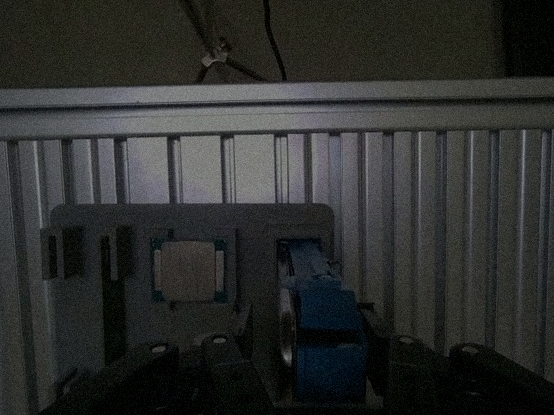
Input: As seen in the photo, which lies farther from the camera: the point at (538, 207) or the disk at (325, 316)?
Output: The point at (538, 207)
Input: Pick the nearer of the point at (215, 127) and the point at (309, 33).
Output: The point at (215, 127)
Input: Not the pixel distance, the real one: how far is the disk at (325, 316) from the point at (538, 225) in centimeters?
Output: 24.0 centimetres
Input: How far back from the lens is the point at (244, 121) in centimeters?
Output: 24.9 centimetres
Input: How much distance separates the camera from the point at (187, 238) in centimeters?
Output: 24.3 centimetres
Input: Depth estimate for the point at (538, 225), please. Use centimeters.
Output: 25.8 centimetres
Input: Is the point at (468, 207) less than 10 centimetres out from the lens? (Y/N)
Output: N
